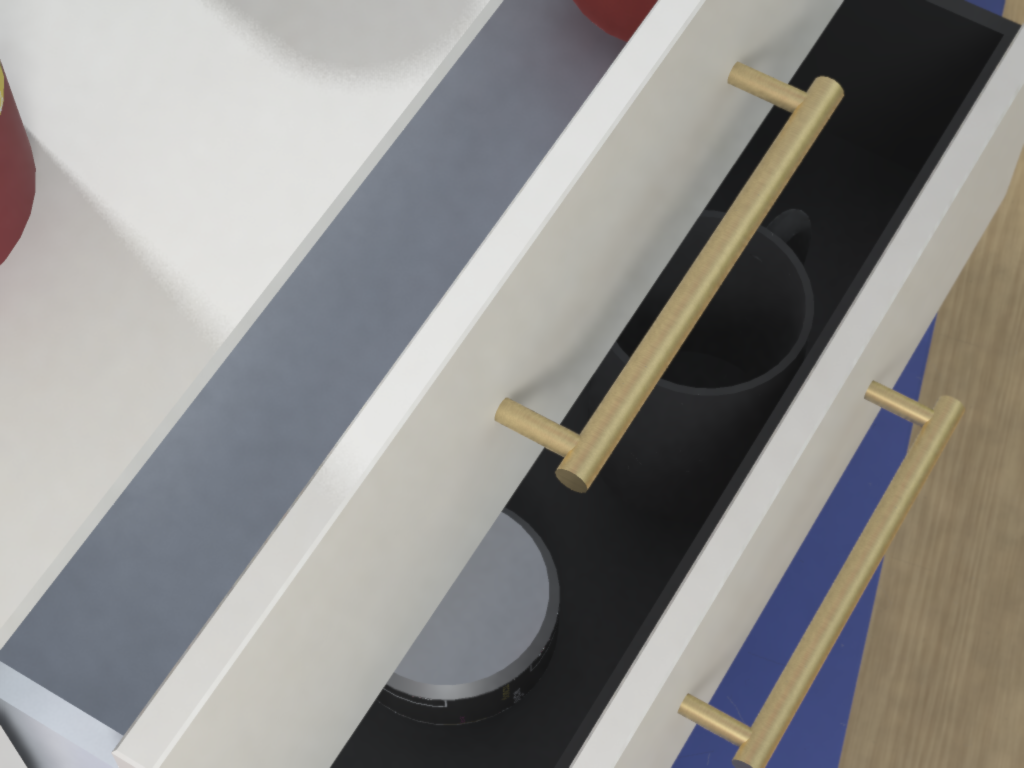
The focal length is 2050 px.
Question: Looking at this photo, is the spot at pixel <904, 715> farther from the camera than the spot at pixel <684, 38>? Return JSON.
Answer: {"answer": true}

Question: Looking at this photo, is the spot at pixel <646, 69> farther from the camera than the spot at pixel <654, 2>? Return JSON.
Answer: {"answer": false}

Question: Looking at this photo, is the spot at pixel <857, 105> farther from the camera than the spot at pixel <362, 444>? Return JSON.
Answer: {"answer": true}

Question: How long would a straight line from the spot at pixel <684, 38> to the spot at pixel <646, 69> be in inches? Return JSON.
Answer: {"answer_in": 0.8}

